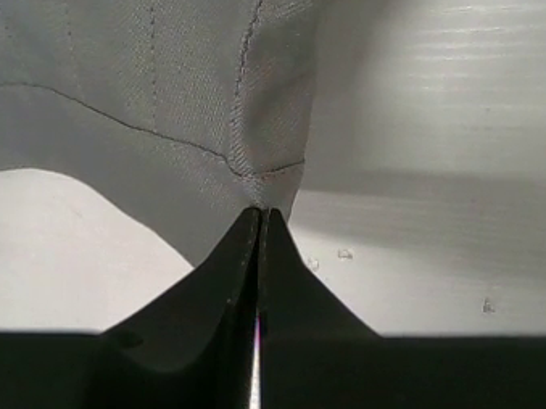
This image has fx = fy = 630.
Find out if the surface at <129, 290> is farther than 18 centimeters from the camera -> yep
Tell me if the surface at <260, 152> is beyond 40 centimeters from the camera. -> nope
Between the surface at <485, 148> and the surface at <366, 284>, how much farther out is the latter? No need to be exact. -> 4 centimeters
